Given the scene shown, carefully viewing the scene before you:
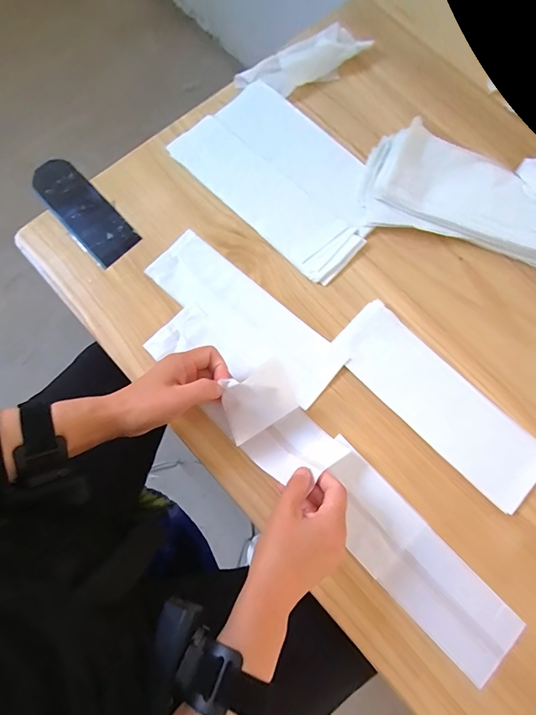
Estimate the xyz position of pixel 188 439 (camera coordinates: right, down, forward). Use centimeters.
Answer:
(-8.3, 8.6, 38.4)

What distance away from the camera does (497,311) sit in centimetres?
44.6

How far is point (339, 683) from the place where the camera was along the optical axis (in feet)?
1.299

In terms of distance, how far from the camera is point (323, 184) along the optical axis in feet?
1.544

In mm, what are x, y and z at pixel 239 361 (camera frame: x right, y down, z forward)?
(-32, 4, 420)

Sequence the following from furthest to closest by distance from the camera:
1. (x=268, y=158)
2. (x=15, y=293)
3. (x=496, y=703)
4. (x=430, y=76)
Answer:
1. (x=15, y=293)
2. (x=430, y=76)
3. (x=268, y=158)
4. (x=496, y=703)

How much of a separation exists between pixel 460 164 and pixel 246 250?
0.919 ft

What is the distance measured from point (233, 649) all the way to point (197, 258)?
375 mm

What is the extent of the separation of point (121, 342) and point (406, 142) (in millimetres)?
409

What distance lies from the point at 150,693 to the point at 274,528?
0.445 ft

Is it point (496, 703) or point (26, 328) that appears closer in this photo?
point (496, 703)

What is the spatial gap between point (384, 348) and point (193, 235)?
26.5 cm

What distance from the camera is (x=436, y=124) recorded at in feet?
1.615

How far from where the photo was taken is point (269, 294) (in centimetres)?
43.4

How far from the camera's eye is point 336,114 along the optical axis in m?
0.515

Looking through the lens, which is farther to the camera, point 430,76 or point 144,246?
point 430,76

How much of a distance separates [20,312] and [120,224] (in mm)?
835

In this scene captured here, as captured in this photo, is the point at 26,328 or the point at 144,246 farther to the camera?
the point at 26,328

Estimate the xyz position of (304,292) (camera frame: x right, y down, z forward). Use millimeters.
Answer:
(44, -78, 438)

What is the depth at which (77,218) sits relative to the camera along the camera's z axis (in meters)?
0.459

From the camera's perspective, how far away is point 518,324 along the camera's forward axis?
440mm

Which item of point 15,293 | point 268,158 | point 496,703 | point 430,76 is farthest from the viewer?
point 15,293

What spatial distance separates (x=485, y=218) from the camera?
44.4 cm
